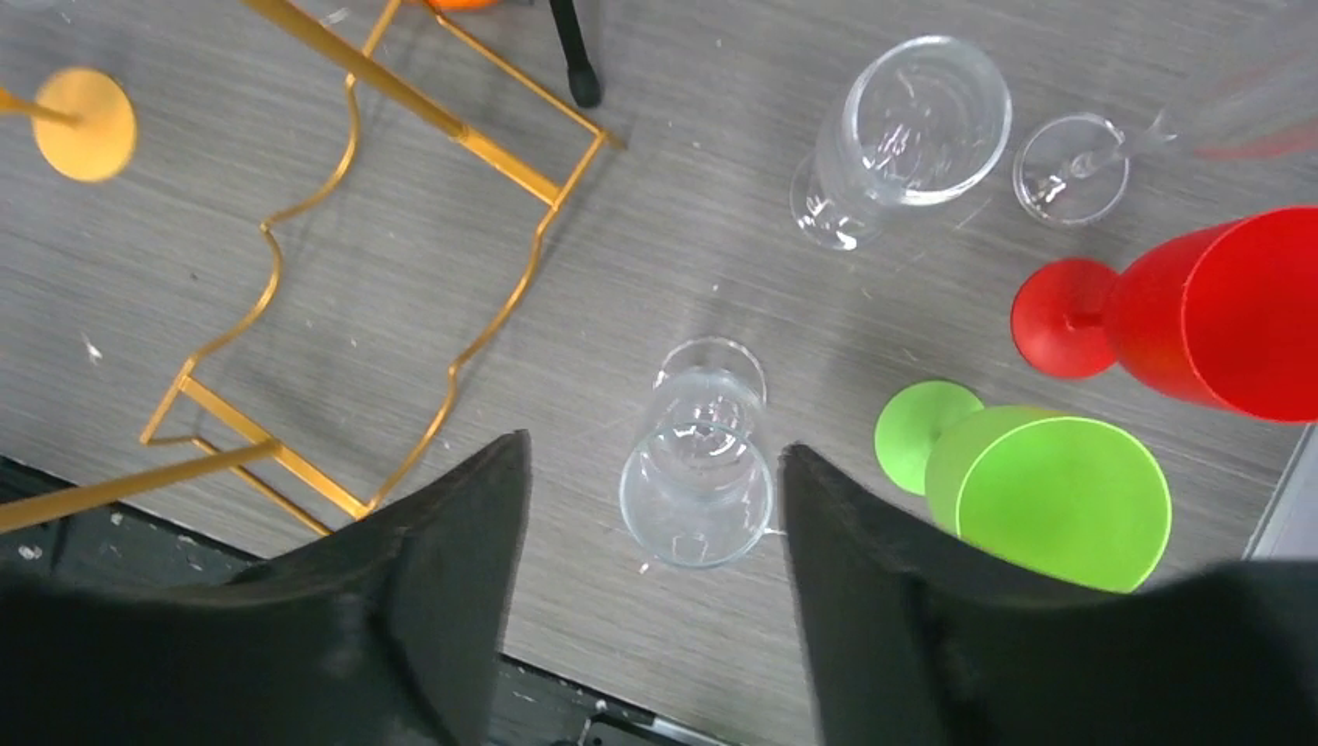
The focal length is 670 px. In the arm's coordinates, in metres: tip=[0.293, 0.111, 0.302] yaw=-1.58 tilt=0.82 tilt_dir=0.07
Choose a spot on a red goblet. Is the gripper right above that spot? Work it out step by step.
Red goblet: pixel (1200, 317)
Where the gripper would land: (698, 370)
Offset right in the picture: about 0.232 m
Offset up in the picture: about 0.033 m
Picture right, in the arm's axes = (cos(yaw), sin(yaw)) = (cos(-1.58), sin(-1.58)) = (-0.009, -1.000)
Picture up, in the arm's axes = (-sin(yaw), cos(yaw)) = (1.000, -0.009)
Move = offset right * picture right + offset up * picture up = 0.232 * (-0.009, -1.000) + 0.033 * (1.000, -0.009) = (0.031, -0.232) m
New position = tip + move = (0.293, 0.111) + (0.031, -0.232) = (0.324, -0.121) m
Distance to move = sqrt(0.031^2 + (-0.232)^2) = 0.234 m
Lined up (within 0.02 m)? 0.234 >= 0.02, so no
